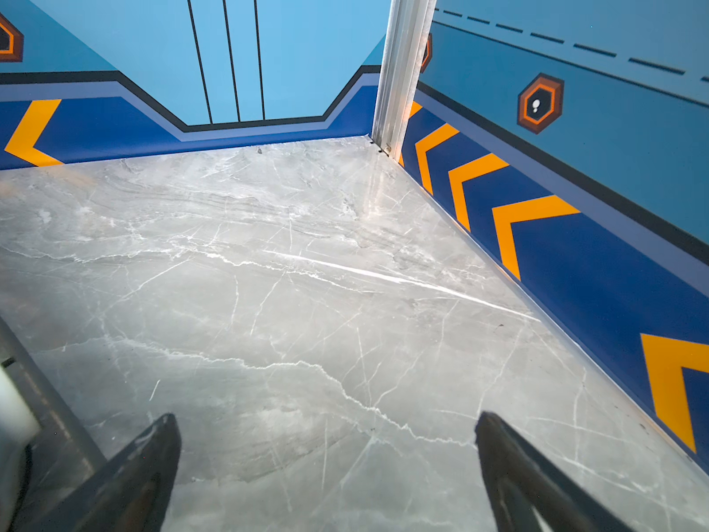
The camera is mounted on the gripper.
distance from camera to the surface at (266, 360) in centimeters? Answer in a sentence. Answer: In this image, the depth of the surface at (266, 360) is roughly 19cm.
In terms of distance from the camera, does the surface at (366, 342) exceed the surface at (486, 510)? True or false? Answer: True.
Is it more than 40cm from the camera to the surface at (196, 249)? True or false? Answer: False.
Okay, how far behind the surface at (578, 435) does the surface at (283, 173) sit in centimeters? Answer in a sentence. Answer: With the surface at (578, 435) set to zero depth, the surface at (283, 173) sits at 16cm.
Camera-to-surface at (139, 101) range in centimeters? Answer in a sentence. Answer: Relative to the camera, the surface at (139, 101) sits at a depth of 34cm.
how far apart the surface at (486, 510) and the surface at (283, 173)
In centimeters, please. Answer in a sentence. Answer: The direct distance between the surface at (486, 510) and the surface at (283, 173) works out to 33cm.
